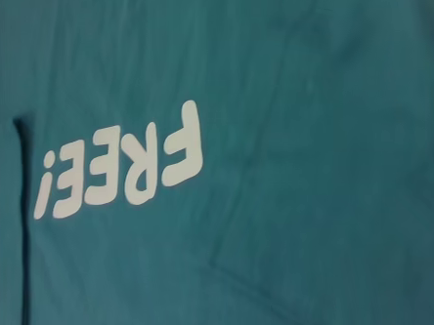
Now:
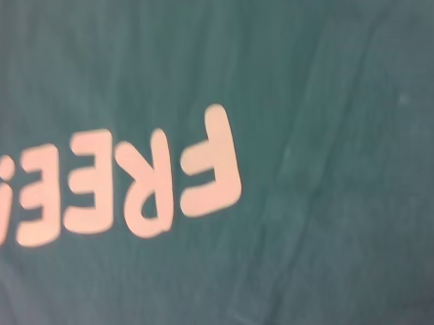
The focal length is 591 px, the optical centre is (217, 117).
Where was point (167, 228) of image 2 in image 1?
[152, 197]
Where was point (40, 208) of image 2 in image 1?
[70, 188]
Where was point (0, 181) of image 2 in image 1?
[45, 170]
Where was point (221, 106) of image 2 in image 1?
[193, 101]
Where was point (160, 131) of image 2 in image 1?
[152, 123]
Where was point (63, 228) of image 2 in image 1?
[83, 203]
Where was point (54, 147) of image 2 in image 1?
[82, 142]
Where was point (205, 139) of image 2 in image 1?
[181, 127]
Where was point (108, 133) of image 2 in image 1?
[119, 128]
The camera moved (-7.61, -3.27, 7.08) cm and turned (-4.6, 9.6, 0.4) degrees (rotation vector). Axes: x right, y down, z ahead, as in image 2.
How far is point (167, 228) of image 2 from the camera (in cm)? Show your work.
Match in image 1: (152, 197)
Lens distortion: small
With the camera's turn undone = (152, 197) rotated by (4.6, -9.6, -0.4) degrees = (50, 152)
Shift in x = 50 − 167 = -117 px
Pixels from centre = 50 − 217 = -167 px
Depth = (focal length × move right − pixels from centre × move ahead) / shift = (591 × (-7.61) − (-167) × 7.08) / (-117) = (-4497.51 − (-1182.36)) / (-117) = -3315.15 / (-117) = 28.3 cm
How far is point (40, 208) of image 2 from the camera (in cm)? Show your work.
Match in image 1: (70, 188)
Lens distortion: small
With the camera's turn undone = (70, 188) rotated by (4.6, -9.6, -0.4) degrees = (-39, 144)
Shift in x = -39 − 40 = -79 px
Pixels from centre = -39 − 217 = -256 px
Depth = (focal length × move right − pixels from centre × move ahead) / shift = (591 × (-7.61) − (-256) × 7.08) / (-79) = (-4497.51 − (-1812.48)) / (-79) = -2685.03 / (-79) = 34.0 cm
